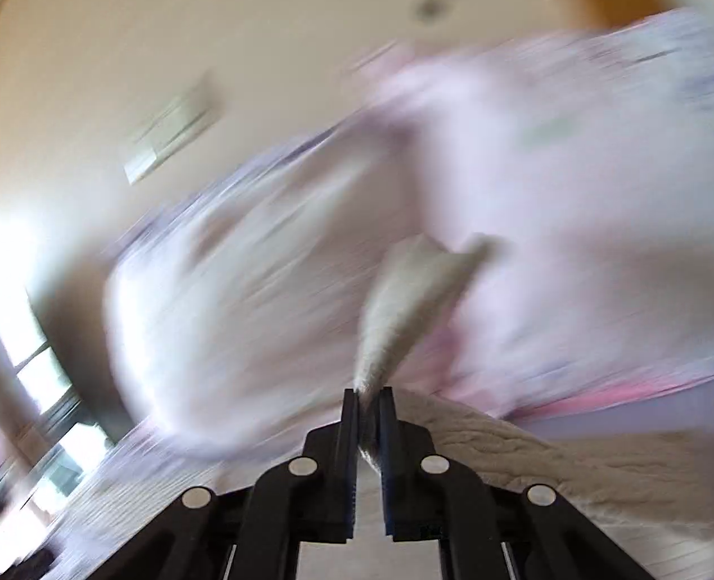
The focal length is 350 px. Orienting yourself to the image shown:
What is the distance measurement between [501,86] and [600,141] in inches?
3.84

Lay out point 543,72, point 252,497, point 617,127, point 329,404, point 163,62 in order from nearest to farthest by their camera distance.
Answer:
point 252,497, point 617,127, point 543,72, point 329,404, point 163,62

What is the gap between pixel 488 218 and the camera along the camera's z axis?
0.273 metres

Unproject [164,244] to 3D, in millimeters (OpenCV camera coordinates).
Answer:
(-253, -63, 402)

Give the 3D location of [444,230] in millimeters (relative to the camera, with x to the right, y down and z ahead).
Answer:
(81, -56, 309)

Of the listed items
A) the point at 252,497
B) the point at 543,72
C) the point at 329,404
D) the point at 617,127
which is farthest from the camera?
the point at 329,404

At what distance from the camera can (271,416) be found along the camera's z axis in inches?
14.02

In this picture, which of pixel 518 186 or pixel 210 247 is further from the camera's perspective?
pixel 210 247

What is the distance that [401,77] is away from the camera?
0.334m

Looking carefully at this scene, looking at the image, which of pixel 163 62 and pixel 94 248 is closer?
pixel 163 62

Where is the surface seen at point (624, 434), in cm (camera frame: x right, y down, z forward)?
(23.9, 12.4, 21.8)

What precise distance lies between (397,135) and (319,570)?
1.301 ft

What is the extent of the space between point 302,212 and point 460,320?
0.589ft

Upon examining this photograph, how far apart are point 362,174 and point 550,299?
0.635 feet

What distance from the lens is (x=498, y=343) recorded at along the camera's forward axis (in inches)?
11.56

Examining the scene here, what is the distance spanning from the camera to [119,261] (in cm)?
52.5

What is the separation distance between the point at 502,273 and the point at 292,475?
0.251 metres

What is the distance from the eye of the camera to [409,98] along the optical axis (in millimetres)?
334

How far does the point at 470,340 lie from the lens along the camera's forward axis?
316 millimetres

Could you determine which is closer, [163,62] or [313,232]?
[313,232]

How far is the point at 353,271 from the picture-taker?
1.014 ft

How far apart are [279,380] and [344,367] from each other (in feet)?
0.237

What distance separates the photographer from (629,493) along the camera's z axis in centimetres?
12.3
